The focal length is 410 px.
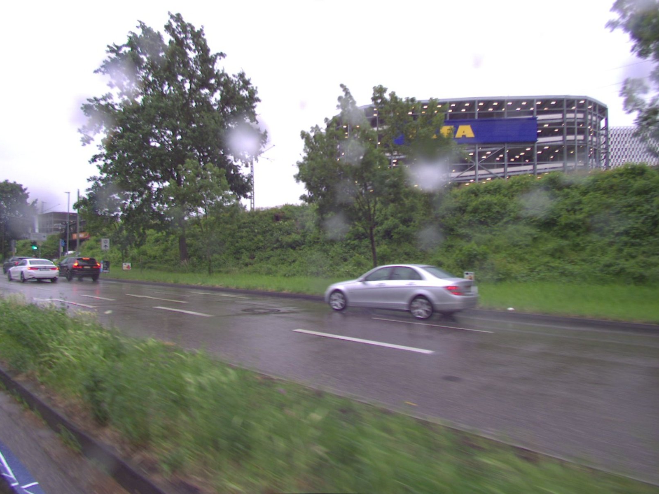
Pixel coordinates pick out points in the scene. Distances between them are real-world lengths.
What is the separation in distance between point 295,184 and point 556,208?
44.9 feet

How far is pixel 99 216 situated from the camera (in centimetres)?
3831

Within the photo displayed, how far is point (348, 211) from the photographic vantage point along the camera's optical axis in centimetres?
1731

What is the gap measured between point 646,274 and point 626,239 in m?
3.61

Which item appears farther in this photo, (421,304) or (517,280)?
(517,280)

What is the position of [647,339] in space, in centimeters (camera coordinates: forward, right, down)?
(995, 757, 214)

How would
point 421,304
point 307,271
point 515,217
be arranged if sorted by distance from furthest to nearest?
point 307,271, point 515,217, point 421,304

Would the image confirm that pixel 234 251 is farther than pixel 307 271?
Yes

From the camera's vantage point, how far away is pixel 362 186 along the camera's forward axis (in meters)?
19.1

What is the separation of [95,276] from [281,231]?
14.1 meters

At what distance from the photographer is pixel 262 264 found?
31962 millimetres

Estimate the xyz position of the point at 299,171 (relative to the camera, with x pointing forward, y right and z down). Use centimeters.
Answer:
(1802, -132, -324)

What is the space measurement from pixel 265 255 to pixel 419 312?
24.3m

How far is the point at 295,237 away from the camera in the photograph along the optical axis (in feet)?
111

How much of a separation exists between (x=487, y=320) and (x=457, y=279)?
115 centimetres

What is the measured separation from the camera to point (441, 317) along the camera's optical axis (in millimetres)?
10162

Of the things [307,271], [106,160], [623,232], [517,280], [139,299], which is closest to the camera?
[139,299]

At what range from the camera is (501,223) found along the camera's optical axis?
79.5 feet

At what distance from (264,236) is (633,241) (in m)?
26.7

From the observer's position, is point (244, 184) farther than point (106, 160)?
Yes

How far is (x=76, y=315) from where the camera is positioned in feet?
34.7

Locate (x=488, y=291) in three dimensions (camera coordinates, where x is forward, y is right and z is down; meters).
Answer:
(9.69, 3.70, 1.01)

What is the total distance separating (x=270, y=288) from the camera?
19237 mm
